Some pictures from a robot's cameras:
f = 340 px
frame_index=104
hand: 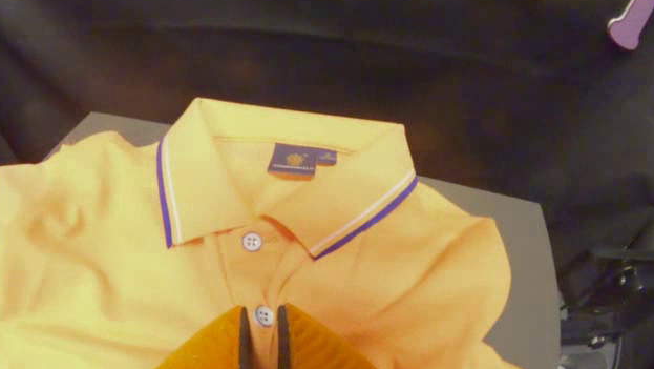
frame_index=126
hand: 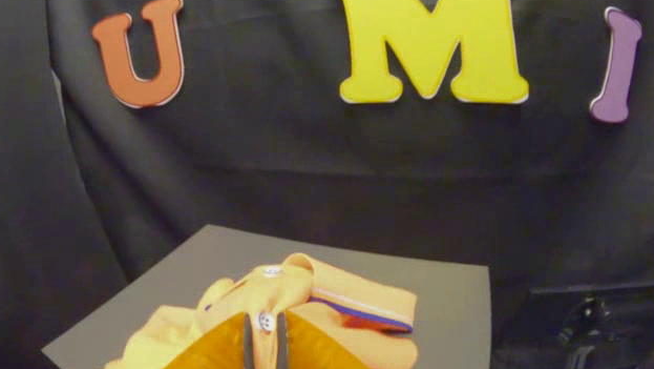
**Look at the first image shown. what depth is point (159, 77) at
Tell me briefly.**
Estimated at 59.1 centimetres.

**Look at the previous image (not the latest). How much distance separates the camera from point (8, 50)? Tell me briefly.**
Its depth is about 44.6 centimetres.

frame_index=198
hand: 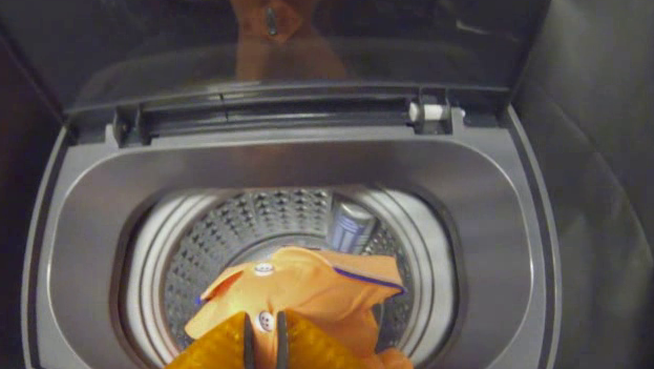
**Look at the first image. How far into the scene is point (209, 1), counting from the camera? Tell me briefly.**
Close to 46.2 centimetres.

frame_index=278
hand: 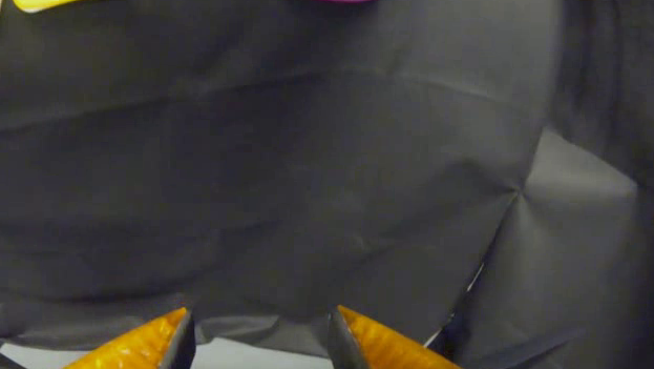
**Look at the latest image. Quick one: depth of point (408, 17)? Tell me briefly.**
Maybe 34.0 centimetres.

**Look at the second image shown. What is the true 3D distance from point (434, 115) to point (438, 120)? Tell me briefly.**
I'd say 1.5 centimetres.

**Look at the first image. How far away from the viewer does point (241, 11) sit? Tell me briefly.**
I'd say 48.1 centimetres.

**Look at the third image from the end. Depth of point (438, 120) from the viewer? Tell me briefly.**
Estimated at 60.6 centimetres.

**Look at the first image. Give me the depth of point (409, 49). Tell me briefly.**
That's 50.7 centimetres.

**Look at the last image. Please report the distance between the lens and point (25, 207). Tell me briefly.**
The depth is 34.1 centimetres.

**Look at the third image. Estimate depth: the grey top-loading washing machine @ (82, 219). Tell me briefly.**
Maybe 20.9 centimetres.

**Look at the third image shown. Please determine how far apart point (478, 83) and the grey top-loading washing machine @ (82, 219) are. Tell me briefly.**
The distance is about 33.2 centimetres.

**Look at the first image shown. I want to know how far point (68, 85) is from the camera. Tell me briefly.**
59.3 centimetres from the camera.

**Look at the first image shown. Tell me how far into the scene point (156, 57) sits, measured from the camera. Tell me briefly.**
Approximately 55.2 centimetres.

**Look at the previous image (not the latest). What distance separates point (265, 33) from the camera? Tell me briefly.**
Depth: 19.1 centimetres.

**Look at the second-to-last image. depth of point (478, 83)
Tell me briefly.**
23.5 centimetres from the camera.

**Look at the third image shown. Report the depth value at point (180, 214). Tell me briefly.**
It's roughly 26.5 centimetres from the lens.

